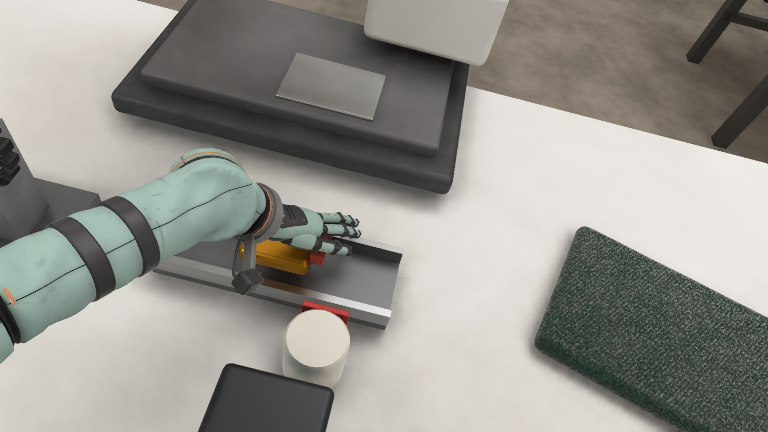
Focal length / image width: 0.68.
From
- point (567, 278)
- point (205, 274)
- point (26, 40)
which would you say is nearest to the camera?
point (205, 274)

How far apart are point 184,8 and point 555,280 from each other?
0.808 metres

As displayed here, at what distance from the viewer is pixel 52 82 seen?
885 mm

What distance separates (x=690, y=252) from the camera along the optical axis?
892mm

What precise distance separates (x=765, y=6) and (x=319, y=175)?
3.858 m

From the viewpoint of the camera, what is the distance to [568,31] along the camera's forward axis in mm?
2822

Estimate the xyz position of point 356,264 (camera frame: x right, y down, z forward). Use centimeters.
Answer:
(-3.9, 6.8, 74.1)

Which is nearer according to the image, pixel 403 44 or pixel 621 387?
pixel 621 387

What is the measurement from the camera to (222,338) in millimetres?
667

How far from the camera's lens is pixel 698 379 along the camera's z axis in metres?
0.711

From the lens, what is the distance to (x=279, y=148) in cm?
82.9

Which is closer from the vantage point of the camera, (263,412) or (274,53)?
(263,412)

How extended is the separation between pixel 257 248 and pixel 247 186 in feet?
0.607

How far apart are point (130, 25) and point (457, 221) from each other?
72.6cm

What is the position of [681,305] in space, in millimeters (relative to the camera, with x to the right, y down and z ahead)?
(441, 133, 782)

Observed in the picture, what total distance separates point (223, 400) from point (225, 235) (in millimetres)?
150

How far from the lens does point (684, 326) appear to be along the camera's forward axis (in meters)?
0.760

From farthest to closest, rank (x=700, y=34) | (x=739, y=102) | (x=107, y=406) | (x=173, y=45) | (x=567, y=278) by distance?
(x=700, y=34), (x=739, y=102), (x=173, y=45), (x=567, y=278), (x=107, y=406)

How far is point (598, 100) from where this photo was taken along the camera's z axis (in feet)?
8.156

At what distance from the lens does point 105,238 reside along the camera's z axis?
40.1 cm

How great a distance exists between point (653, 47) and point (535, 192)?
2452 mm

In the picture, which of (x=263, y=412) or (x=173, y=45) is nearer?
(x=263, y=412)

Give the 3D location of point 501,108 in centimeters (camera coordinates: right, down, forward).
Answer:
(23.2, -21.2, 104.2)
